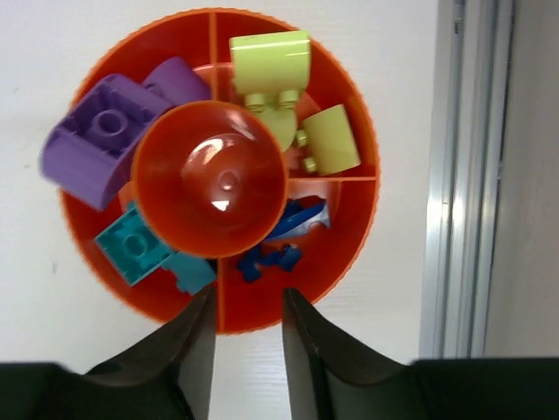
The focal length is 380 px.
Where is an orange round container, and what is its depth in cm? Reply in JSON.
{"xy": [197, 34], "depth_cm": 18.0}
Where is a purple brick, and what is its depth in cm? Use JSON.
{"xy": [87, 155], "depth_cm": 15.8}
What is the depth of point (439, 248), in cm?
28.6
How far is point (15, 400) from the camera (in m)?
0.03
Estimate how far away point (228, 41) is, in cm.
17.5
